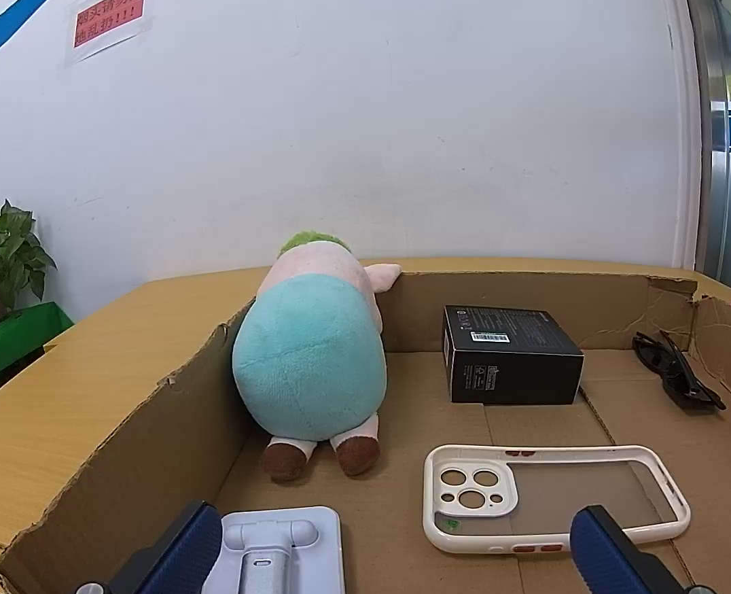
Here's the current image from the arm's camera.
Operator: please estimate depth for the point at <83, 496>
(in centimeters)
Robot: Approximately 11.9 cm.
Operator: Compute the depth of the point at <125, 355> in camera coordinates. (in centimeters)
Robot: Approximately 46.5 cm.
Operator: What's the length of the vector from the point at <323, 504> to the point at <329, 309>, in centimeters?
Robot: Approximately 11.1 cm.
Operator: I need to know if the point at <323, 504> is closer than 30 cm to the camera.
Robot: Yes.
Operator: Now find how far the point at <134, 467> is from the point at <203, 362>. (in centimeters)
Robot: Approximately 8.3 cm.
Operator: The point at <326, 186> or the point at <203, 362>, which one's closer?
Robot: The point at <203, 362>.
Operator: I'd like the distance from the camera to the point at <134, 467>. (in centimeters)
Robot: Approximately 15.5 cm.
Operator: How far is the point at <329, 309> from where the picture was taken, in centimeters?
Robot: Approximately 24.5 cm.
